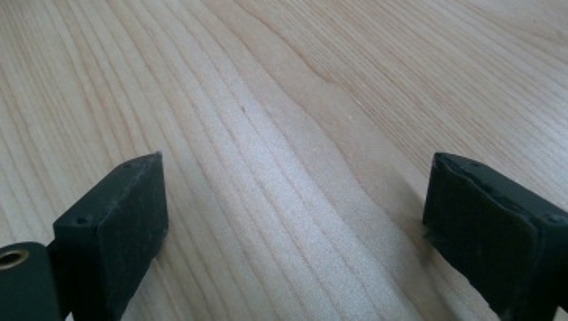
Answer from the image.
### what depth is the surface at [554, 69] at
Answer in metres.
0.136 m

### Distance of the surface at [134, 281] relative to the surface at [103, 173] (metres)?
0.051 m

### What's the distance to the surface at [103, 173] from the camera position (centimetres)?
10.8 cm

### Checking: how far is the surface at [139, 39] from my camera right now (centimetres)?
13.6 cm

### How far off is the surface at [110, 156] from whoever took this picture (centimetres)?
11.1 cm

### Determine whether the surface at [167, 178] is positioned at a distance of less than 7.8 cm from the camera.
no

